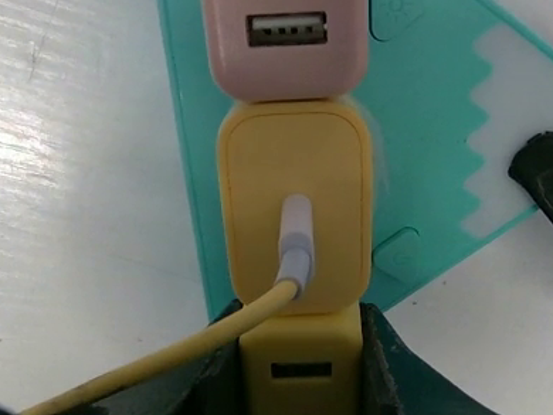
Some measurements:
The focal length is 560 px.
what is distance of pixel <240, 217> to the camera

99 millimeters

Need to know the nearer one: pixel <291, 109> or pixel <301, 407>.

Pixel <291, 109>

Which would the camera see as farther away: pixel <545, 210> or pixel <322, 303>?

Pixel <545, 210>

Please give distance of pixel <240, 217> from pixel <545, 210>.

86 millimeters

